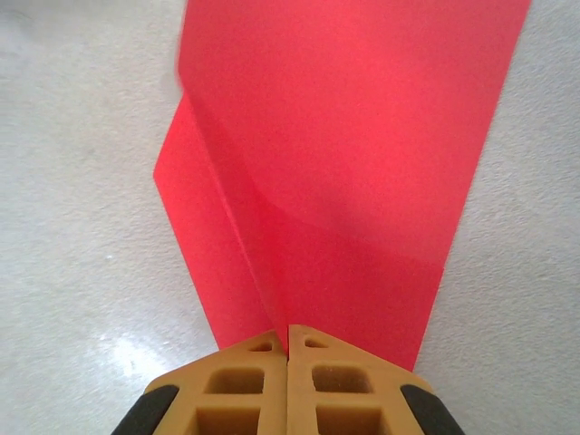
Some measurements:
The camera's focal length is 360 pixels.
Q: Could you figure out which of point <69, 328> and point <522, 357> is farther away?
A: point <69, 328>
Q: What's the z-distance of point <72, 106> from the camera (mm)?
A: 131
Q: I want to know how far point <285, 86> is from point <526, 254>. I need it in mm.
A: 88
Q: From this vantage point, how far off is point <526, 254> (mm)?
A: 100
Q: how far between point <522, 357> and point <465, 86>
I need it in mm.
A: 79
